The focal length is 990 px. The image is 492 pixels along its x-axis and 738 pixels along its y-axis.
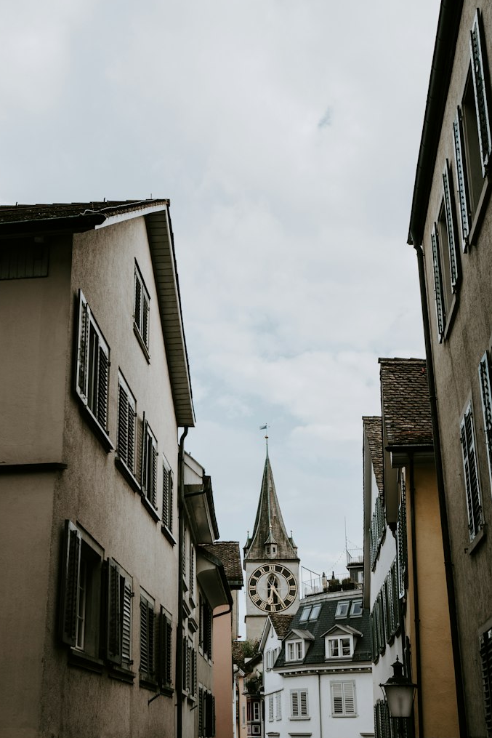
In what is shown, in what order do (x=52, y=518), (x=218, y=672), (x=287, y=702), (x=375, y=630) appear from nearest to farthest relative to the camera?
(x=52, y=518) → (x=375, y=630) → (x=218, y=672) → (x=287, y=702)

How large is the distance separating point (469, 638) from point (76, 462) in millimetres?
5727

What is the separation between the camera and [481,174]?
1084cm

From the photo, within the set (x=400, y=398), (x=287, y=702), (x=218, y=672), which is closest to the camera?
(x=400, y=398)

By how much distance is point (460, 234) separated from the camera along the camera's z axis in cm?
1197

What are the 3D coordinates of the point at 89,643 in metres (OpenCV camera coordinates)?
(-1.95, 3.42, 12.60)

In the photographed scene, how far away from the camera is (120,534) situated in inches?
569

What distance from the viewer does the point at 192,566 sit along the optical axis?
85.5 feet

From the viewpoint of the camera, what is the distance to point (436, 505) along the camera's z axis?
696 inches

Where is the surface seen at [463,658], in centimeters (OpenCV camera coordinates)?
(297, 395, 1366)

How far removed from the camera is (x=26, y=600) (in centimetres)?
1010

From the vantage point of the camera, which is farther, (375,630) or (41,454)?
(375,630)

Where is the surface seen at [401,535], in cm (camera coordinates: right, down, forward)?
(290, 310, 1859)

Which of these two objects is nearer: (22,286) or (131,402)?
(22,286)

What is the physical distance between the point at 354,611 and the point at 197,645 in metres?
34.4

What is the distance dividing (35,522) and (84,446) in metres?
1.67

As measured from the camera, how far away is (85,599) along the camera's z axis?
12739 mm

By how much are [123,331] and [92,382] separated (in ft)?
8.41

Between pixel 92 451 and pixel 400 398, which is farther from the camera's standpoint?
pixel 400 398

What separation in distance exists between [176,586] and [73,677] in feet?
34.5

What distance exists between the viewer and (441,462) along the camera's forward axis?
49.5ft

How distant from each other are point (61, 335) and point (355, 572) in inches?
2405

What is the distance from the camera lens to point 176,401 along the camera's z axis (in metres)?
22.2
